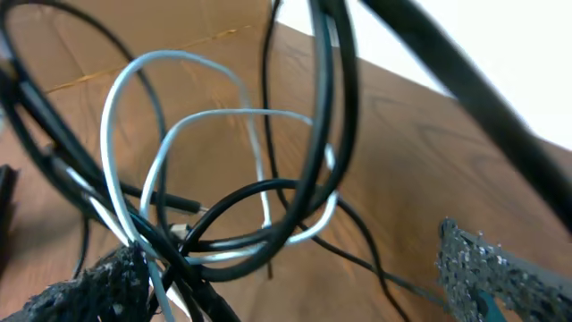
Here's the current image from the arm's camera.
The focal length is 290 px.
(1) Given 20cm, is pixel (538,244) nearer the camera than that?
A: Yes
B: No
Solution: B
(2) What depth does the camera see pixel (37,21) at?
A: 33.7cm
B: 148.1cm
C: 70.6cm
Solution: C
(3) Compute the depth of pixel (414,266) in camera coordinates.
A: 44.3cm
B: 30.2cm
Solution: B
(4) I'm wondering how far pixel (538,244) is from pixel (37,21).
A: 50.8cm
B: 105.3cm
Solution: B
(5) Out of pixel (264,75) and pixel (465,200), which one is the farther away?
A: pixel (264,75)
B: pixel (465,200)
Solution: A
